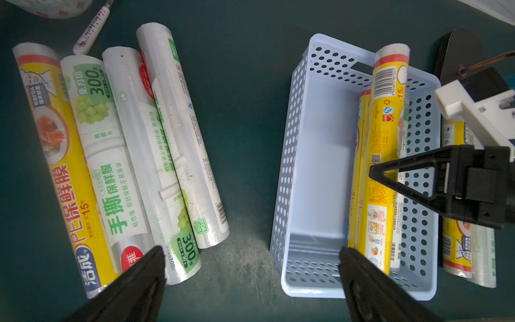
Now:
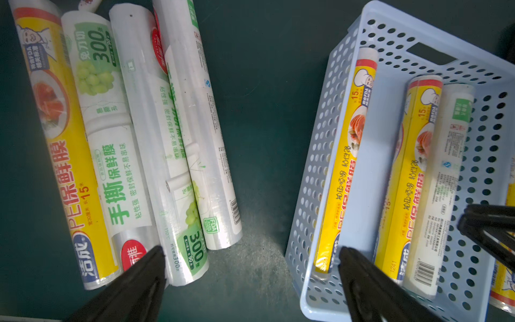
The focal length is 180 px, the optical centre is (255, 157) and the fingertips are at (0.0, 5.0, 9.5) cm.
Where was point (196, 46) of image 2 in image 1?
[178, 76]
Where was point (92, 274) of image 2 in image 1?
[94, 282]
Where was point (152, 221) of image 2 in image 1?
[147, 228]
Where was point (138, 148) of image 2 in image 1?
[132, 165]
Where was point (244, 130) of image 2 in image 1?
[224, 142]
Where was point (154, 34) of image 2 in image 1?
[142, 69]
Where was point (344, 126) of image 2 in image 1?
[304, 132]
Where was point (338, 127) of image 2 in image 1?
[299, 134]
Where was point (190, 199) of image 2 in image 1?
[180, 206]
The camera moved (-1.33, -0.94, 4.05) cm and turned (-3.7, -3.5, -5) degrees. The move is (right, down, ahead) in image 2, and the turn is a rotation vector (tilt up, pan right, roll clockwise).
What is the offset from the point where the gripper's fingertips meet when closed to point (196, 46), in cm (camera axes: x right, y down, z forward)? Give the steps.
Same point in image 1: (178, 76)
Lens distortion: small, but non-square pixels can throw off triangulation
Depth by eye ≈ 21.1 cm
Right of the camera ≈ -6.9 cm
Down from the camera ≈ -12.3 cm
From the fingertips = (right, down, depth) - fingertips = (-6.9, -12.3, 21.1) - (0.0, 5.0, 9.5) = (-6.9, -17.3, 11.6) cm
Between the fingers? no
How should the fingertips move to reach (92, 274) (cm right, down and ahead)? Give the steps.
Same point in image 1: (94, 282)
Lens distortion: small
Corrected for the turn = (94, 282) rotated by (3.7, 3.5, 5) degrees = (110, 247)
Shift in y = 247 - 274 = -27 px
Pixels from centre = 247 - 157 = 90 px
Depth = (focal length * move down - pixels from centre * move ahead) / shift = (180 * (-0.94) - 90 * 4.05) / (-27) = (-169.2 - 364.5) / (-27) = -533.7 / (-27) = 19.8 cm
Right of the camera ≈ -18.0 cm
Down from the camera ≈ 12.0 cm
From the fingertips = (right, down, depth) - fingertips = (-18.0, 12.0, 19.8) - (0.0, 5.0, 9.5) = (-18.0, 7.0, 10.3) cm
Between the fingers? no
